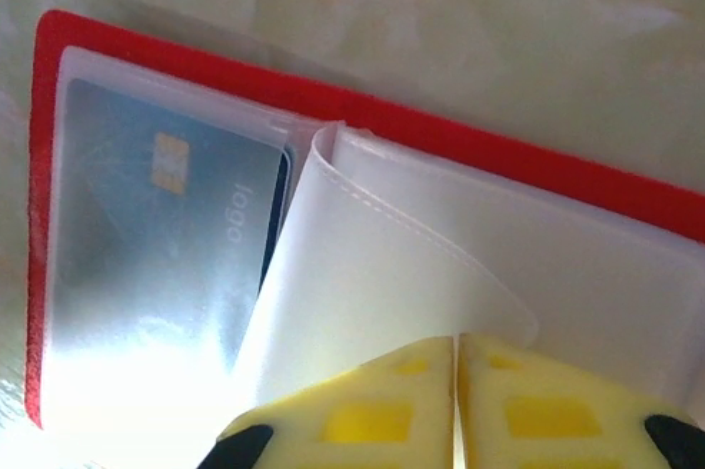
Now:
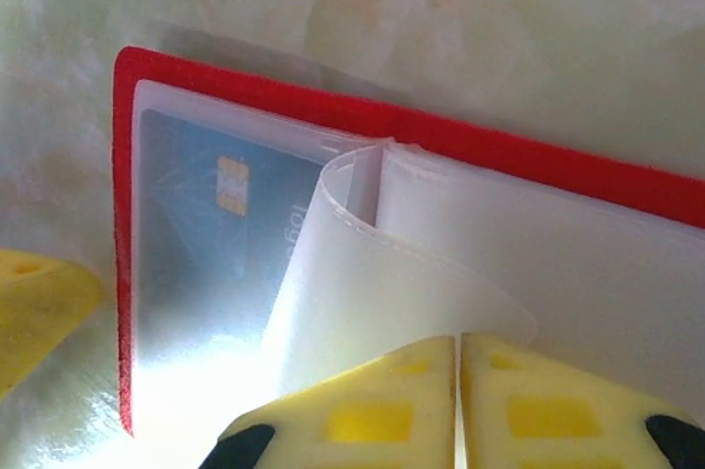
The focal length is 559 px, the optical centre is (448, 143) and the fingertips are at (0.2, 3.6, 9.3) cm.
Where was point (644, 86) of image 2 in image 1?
[591, 84]
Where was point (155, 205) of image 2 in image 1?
[79, 180]
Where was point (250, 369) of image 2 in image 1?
[181, 353]
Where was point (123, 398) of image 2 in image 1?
[30, 385]
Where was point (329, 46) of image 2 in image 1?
[279, 25]
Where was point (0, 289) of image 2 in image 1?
out of view
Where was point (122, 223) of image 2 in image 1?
[38, 198]
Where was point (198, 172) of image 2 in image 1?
[131, 147]
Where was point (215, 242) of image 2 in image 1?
[147, 221]
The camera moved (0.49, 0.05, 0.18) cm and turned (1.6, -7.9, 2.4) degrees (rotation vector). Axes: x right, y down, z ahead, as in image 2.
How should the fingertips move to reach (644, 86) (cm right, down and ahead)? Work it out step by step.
Match in image 1: (591, 84)
Lens distortion: small
With the camera's turn undone = (591, 84) rotated by (-1.6, 7.9, -2.4) degrees = (674, 90)
Parallax in x = 674 - 644 = 30 px
Pixels from centre = 674 - 448 = 226 px
Depth = (focal length · move right - pixels from centre · move ahead) / parallax = (559 · 0.49 - 226 · 0.18) / 30 = (273.91 - 40.68) / 30 = 233.23 / 30 = 7.8 cm
Right of the camera = (x - centre x) · depth / focal length = (644 - 448) · 7.8 / 559 = 2.7 cm
Down from the camera = (y - centre y) · depth / focal length = (86 - 143) · 7.8 / 559 = -0.8 cm
From the fingertips = (right, down, depth) - fingertips = (2.7, -0.8, 7.8) - (0.2, 3.6, 9.3) = (2.5, -4.4, -1.5) cm
Is that point where the fingertips would close? no
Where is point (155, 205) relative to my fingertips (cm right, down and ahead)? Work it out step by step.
Match in image 1: (79, 180)
Lens distortion: small
With the camera's turn undone = (79, 180) rotated by (-1.6, 7.9, -2.4) degrees = (182, 205)
Parallax in x = 182 - 155 = 27 px
Pixels from centre = 182 - 448 = -266 px
Depth = (focal length · move right - pixels from centre · move ahead) / parallax = (559 · 0.49 - (-266) · 0.18) / 27 = (273.91 - (-47.88)) / 27 = 321.79 / 27 = 11.9 cm
Right of the camera = (x - centre x) · depth / focal length = (155 - 448) · 11.9 / 559 = -6.2 cm
Down from the camera = (y - centre y) · depth / focal length = (205 - 143) · 11.9 / 559 = 1.3 cm
From the fingertips = (right, down, depth) - fingertips = (-6.2, 1.3, 11.9) - (0.2, 3.6, 9.3) = (-6.4, -2.3, 2.6) cm
Is that point where the fingertips would close? no
